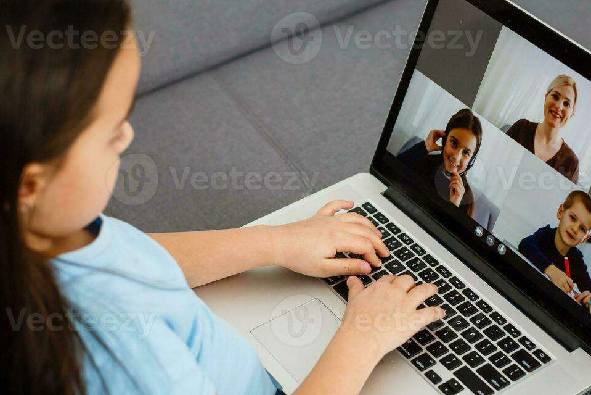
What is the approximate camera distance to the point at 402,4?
1693mm

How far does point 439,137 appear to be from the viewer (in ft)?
3.37

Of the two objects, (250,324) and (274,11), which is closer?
(250,324)

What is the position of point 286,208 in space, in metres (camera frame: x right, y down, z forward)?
(-0.01, 0.02, 1.12)

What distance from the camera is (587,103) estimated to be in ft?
2.81

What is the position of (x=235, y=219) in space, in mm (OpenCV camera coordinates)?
(-97, 36, 1303)

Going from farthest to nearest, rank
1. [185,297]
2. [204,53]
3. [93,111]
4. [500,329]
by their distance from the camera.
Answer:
[204,53] → [500,329] → [185,297] → [93,111]

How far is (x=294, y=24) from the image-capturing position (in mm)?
1630

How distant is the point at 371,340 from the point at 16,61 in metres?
0.47

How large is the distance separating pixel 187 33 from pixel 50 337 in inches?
38.2

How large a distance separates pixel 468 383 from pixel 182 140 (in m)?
0.75

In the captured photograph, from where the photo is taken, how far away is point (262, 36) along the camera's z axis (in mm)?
1605

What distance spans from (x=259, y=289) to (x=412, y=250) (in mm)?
210

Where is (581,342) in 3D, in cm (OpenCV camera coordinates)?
(33, 17, 90)

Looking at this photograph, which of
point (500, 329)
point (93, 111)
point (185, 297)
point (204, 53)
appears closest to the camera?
point (93, 111)

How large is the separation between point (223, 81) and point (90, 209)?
91 centimetres

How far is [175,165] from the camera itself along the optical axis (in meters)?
1.39

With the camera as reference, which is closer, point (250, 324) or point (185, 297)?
point (185, 297)

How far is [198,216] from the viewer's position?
131 centimetres

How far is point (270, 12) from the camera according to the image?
1610 millimetres

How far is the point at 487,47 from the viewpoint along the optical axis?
95 cm

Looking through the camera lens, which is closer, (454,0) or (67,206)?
(67,206)

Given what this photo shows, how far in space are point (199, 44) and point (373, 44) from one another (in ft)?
1.15
